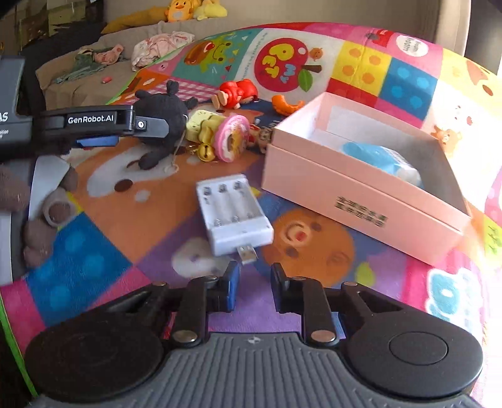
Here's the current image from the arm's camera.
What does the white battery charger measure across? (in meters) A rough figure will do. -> 0.04 m
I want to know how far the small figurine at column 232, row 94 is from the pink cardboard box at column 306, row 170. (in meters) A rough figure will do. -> 0.24 m
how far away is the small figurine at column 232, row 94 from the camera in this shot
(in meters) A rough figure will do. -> 0.36 m
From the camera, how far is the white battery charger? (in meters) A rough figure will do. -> 0.17 m
